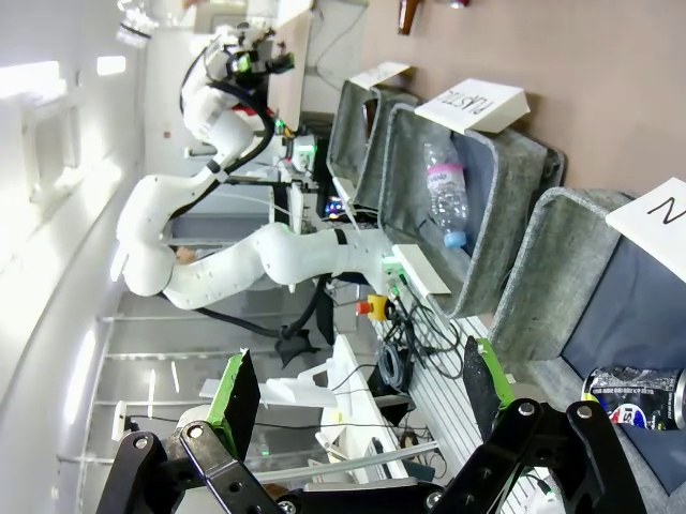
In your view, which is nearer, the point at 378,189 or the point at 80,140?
the point at 378,189

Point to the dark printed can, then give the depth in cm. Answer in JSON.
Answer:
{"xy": [632, 395], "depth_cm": 25.6}

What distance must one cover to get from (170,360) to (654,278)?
12.617 feet

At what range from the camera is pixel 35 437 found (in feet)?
5.96

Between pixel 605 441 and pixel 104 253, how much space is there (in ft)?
14.61

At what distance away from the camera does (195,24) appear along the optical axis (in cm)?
426.3

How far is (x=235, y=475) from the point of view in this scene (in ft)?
0.27

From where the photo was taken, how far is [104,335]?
132.30 inches

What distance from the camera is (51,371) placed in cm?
226.2

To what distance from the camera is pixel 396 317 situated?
3.495 feet

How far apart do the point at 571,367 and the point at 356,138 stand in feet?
2.35

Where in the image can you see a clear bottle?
[445,187]

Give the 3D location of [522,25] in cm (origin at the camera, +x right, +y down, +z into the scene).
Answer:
(23.4, -31.3, 40.1)

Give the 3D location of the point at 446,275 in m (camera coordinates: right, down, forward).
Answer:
(0.150, 0.015, 0.553)

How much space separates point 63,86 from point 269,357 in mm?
3188

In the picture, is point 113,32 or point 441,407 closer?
point 441,407

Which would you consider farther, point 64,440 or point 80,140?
point 80,140

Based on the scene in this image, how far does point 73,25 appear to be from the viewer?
225.7cm

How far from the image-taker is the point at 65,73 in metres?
2.35
